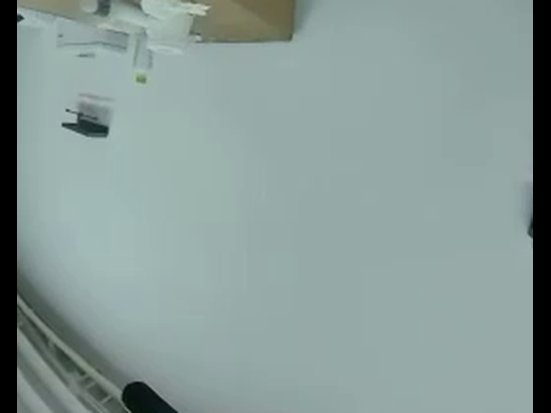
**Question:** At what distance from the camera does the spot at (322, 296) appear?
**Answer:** about 986 millimetres

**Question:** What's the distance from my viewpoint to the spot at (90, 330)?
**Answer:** about 1652 millimetres

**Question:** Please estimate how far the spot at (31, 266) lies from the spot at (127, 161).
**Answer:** about 1525 millimetres

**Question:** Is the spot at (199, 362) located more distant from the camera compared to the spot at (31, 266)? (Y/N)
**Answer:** N

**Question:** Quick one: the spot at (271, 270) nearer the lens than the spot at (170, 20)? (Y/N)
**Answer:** N

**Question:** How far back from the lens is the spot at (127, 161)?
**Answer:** about 1169 millimetres

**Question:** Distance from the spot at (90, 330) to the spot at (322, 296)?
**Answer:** about 1478 millimetres

